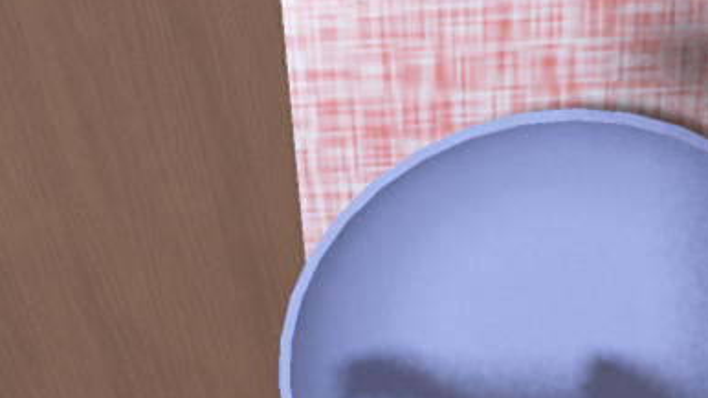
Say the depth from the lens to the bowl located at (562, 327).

Roughly 239 millimeters.

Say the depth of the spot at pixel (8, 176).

Roughly 242 millimeters.

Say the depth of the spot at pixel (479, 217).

Roughly 228 millimeters.

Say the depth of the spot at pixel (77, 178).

Roughly 240 millimeters.

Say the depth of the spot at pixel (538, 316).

Roughly 238 millimeters.

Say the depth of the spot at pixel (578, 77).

Roughly 217 millimeters.

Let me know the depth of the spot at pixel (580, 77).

Roughly 217 millimeters.

